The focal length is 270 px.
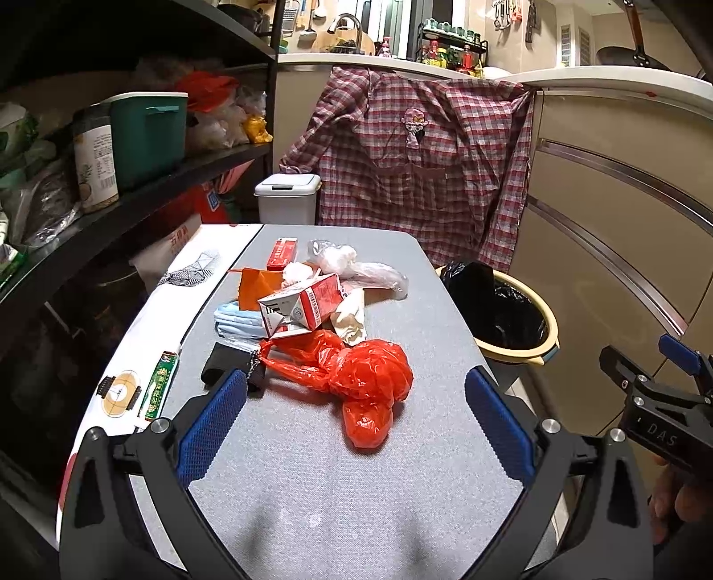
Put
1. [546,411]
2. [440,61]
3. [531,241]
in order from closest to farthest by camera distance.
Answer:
[546,411]
[531,241]
[440,61]

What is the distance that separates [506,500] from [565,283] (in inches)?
20.73

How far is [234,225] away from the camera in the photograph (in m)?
0.570

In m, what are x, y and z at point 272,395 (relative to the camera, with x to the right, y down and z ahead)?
(-0.083, 0.104, 0.247)

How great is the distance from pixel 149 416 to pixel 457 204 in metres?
0.978

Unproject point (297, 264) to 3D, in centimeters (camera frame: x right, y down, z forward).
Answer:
(-7.8, -3.4, 35.7)

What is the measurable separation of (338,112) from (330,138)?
10.6 cm

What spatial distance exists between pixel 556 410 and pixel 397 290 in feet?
1.716

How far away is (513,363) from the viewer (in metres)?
0.356

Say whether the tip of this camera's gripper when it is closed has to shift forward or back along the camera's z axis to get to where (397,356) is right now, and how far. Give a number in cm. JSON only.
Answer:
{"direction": "forward", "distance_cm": 9.9}

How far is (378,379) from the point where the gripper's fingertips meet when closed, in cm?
8.1

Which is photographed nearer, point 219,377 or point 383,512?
point 383,512

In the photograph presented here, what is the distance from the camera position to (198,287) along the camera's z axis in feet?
1.234

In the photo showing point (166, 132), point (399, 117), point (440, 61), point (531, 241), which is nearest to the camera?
point (166, 132)

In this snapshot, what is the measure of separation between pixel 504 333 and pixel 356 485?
1.712 ft

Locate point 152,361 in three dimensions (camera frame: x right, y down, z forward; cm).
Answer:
(-24.0, 8.4, 24.8)

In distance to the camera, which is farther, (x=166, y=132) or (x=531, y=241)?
(x=531, y=241)

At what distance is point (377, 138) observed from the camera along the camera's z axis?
890mm

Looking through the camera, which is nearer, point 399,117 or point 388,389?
point 388,389

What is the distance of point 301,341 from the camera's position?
9.70 inches

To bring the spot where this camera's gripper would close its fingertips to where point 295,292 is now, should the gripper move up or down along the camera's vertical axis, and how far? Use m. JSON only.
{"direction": "up", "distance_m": 0.033}

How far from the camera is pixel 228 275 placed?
415 mm

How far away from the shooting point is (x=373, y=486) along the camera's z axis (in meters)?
0.182

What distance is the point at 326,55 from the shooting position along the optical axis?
2.363 feet

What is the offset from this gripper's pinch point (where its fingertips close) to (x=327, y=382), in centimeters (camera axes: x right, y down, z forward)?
(-2.4, 4.3, 9.1)

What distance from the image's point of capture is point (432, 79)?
77.1 cm

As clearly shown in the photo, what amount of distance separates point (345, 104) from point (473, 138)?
45.9 centimetres
